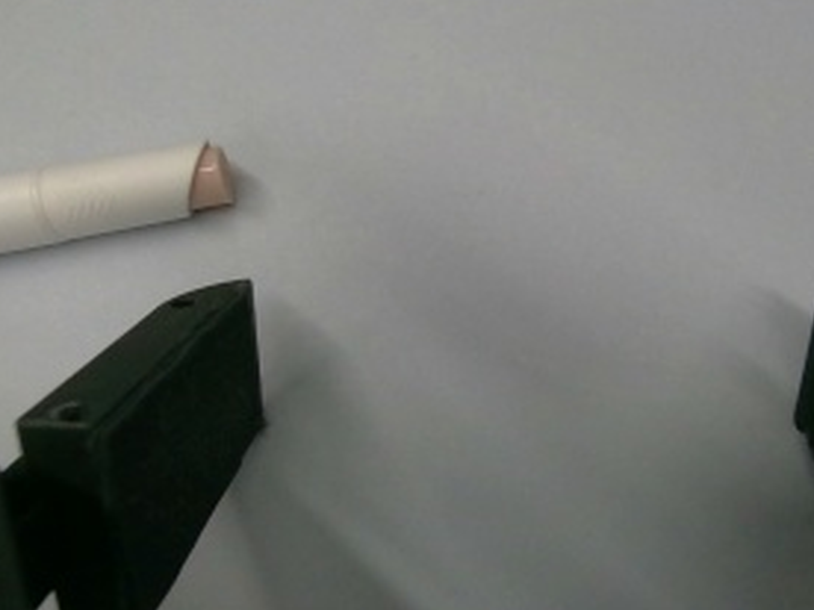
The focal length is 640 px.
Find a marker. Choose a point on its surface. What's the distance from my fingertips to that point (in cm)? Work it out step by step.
Where the fingertips would meet: at (515, 302), depth ≈ 11.2 cm
Marker: at (22, 207), depth ≈ 10.4 cm
Forward = object depth - fingertip depth = 10.4 - 11.2 = -0.8 cm
Right of the fingertips ≈ -8.1 cm
Down from the fingertips ≈ -1.6 cm
Distance = sqrt(forward^2 + right^2 + down^2) = sqrt((-0.8)^2 + (-8.1)^2 + (-1.6)^2) = 8.3 cm
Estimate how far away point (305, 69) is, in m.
0.133
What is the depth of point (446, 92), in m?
0.130
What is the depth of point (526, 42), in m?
0.137
